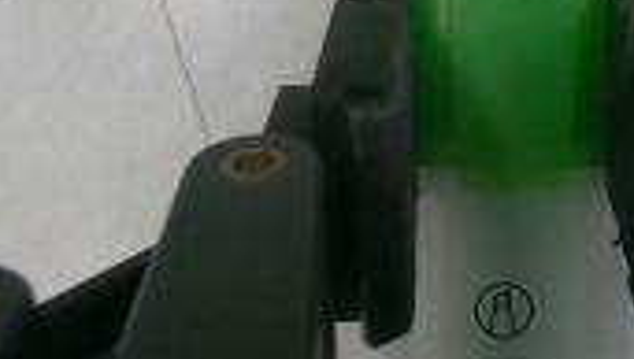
What depth does the camera see the point at (509,290) at? Give it in cm. Roughly is fine. Don't use digits.
Nine centimetres
I wonder if the green cap near (509,12) is further away from the camera than the point at (216,286). Write 1 for yes and 0 for no.
1
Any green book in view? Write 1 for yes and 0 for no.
0
